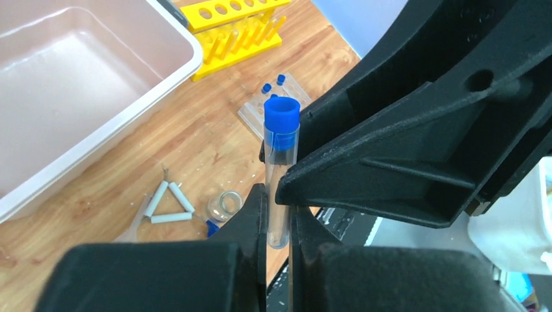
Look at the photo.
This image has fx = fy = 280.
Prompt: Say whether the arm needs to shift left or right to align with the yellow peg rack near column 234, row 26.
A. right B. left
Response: B

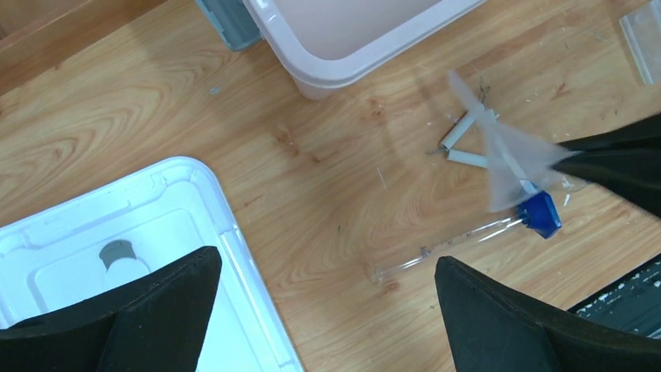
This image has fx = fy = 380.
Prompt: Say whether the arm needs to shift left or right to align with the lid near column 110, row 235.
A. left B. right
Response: A

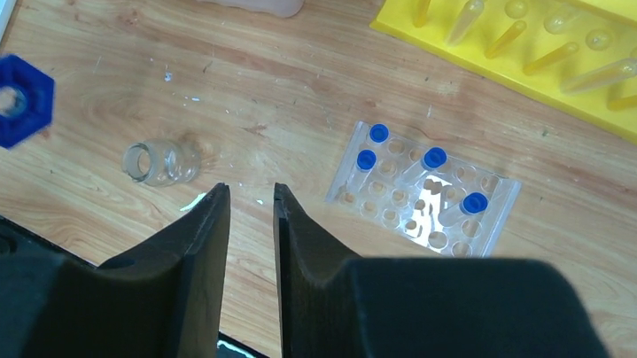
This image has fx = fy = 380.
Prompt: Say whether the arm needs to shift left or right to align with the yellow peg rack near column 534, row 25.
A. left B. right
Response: B

